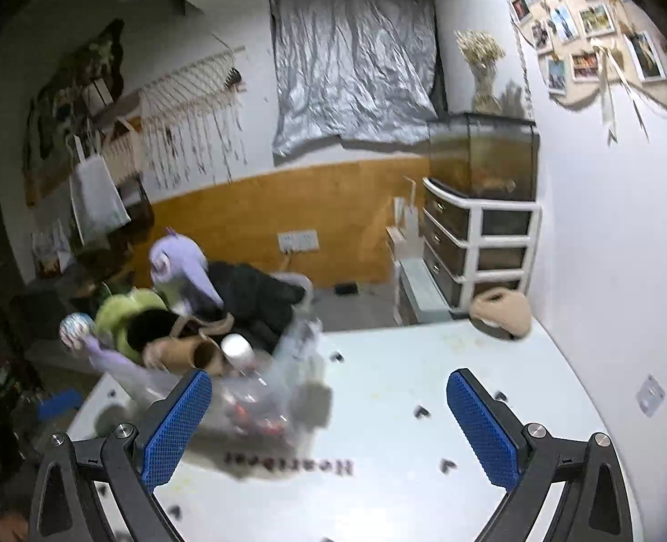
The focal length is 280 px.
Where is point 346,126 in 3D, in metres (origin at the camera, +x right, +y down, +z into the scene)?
(0.052, -0.570, 0.997)

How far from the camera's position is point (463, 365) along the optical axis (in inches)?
19.90

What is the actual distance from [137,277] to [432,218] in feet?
4.910

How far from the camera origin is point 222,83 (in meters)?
0.902

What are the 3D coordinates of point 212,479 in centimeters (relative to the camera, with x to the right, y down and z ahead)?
(-20.1, 33.9, 33.3)

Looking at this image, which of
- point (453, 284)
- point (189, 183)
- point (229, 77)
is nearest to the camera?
point (453, 284)

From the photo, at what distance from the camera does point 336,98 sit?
96.3 centimetres

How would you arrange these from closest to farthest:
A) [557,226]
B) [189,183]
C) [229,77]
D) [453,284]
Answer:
[557,226]
[453,284]
[229,77]
[189,183]

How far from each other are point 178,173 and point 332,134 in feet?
2.307

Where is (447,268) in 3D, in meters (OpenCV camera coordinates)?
(0.290, -0.010, 0.674)

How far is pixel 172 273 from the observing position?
0.418 meters

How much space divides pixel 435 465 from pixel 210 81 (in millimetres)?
1402

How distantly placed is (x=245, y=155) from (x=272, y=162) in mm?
121

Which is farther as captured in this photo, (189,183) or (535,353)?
(189,183)

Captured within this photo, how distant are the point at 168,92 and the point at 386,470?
4.873 feet

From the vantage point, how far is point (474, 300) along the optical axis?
60.1 centimetres

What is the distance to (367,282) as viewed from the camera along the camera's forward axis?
49.04 inches

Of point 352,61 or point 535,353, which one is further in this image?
point 352,61

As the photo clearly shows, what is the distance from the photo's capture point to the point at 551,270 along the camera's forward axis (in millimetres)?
513

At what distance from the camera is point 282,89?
3.027 ft

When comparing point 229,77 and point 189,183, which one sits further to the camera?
point 189,183

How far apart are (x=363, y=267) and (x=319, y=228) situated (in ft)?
0.843

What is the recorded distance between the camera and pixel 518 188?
523 mm
